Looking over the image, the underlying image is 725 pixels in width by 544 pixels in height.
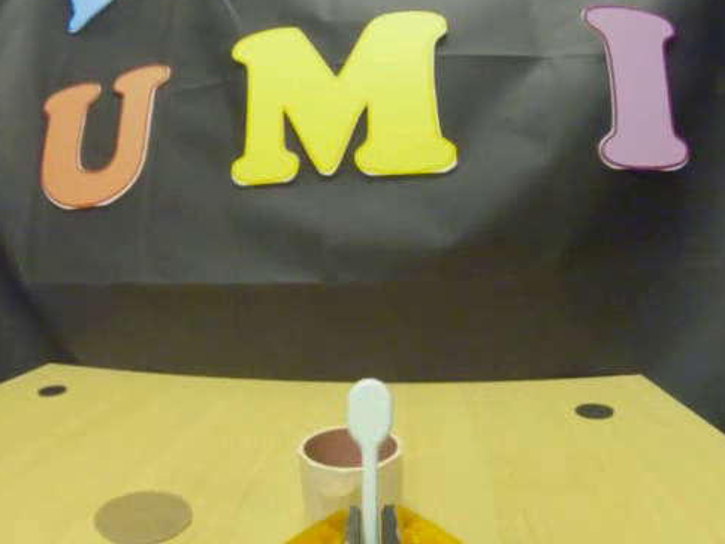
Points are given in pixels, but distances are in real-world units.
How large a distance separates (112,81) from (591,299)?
960 millimetres

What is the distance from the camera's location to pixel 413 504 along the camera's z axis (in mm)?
377

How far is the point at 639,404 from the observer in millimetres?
571

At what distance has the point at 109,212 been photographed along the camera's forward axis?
0.763 metres

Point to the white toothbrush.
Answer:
(368, 459)

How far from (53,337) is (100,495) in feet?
1.715

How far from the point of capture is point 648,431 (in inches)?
18.92

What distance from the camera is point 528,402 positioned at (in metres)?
0.617

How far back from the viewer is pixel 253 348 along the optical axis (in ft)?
2.511

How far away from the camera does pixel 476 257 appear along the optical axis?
699mm

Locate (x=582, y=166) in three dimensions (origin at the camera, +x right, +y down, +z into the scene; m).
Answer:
(0.324, -0.183, 0.648)

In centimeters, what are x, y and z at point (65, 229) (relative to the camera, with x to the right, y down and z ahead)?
(-54.9, -9.9, 76.3)

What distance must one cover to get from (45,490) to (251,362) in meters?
0.444

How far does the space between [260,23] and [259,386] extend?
2.341ft

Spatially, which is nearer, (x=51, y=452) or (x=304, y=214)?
(x=51, y=452)

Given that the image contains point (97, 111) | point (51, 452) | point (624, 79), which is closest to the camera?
point (51, 452)

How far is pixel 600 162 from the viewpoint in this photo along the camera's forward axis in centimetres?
63.9

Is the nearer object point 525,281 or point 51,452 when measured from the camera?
point 51,452
